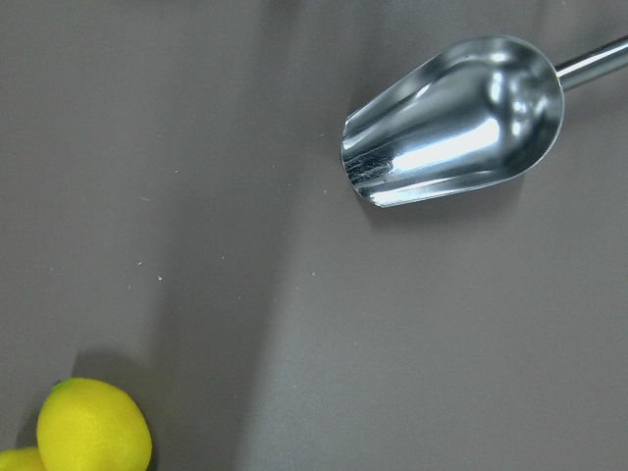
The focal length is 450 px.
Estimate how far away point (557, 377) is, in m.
0.334
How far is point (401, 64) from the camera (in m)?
0.334
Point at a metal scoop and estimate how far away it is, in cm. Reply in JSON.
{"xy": [455, 124], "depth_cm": 30.8}
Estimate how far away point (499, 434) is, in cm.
33.7
